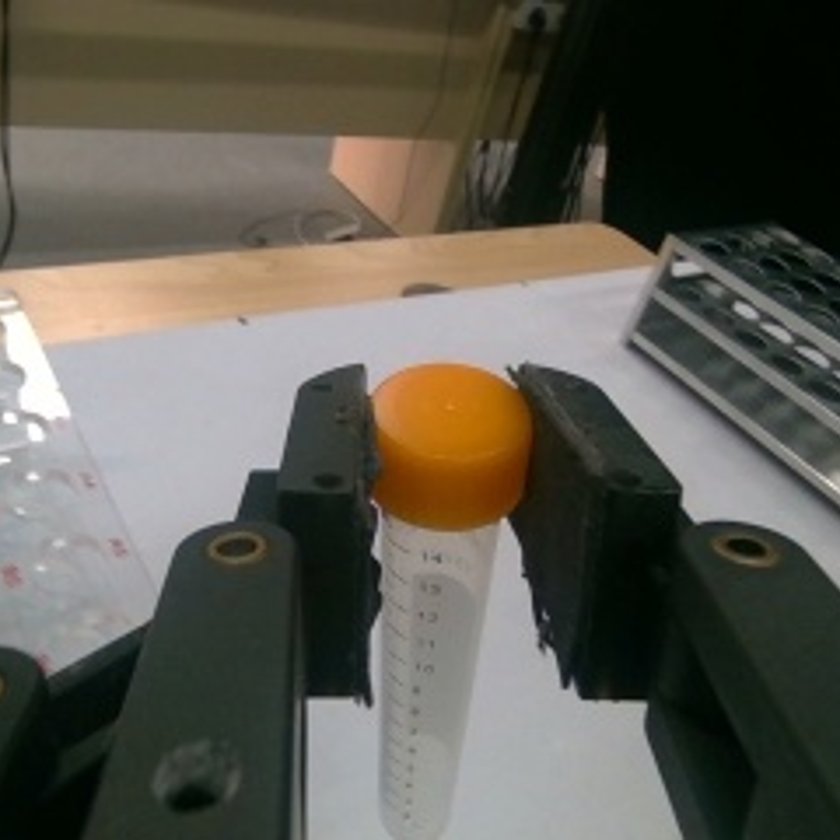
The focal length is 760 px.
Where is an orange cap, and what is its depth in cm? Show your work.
Location: (453, 428)
Endpoints: (451, 365), (451, 526)
Size in the image = 526 - 365 = 161 px
Real size ≈ 2.1 cm
Depth = focal length × real size / size in the image = 760 × 2.1 / 161 = 9.9 cm
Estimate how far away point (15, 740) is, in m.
0.052
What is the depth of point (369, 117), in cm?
163.2
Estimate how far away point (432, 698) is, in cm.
11.1
